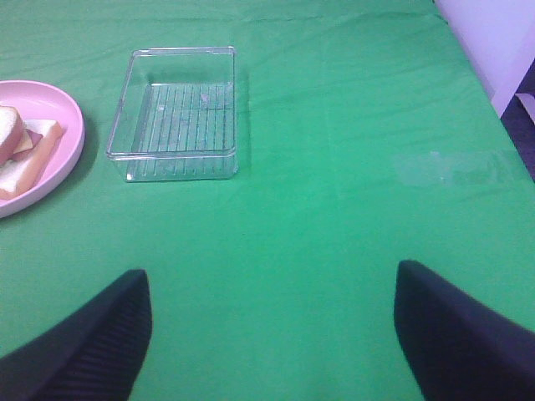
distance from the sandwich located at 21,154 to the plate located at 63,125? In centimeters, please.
About 7.4 cm.
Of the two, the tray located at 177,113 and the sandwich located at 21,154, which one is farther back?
The tray.
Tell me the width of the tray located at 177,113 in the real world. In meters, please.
About 0.145 m.
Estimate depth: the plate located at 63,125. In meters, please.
About 0.506 m.
